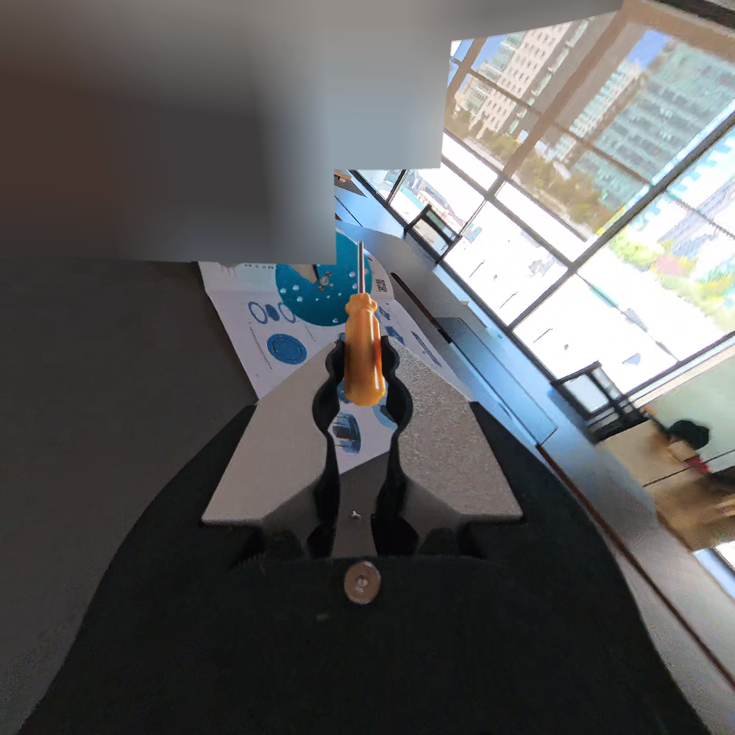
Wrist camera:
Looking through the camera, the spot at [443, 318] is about 0.556 metres away.
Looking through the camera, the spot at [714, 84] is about 2.234 metres away.
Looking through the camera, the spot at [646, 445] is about 2.351 metres away.
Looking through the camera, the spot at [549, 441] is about 0.459 metres away.
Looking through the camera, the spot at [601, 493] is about 0.440 metres away.
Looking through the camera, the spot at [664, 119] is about 2.435 metres away.
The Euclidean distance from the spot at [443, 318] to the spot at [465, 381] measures 0.156 metres.
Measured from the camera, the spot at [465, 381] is 0.444 metres away.
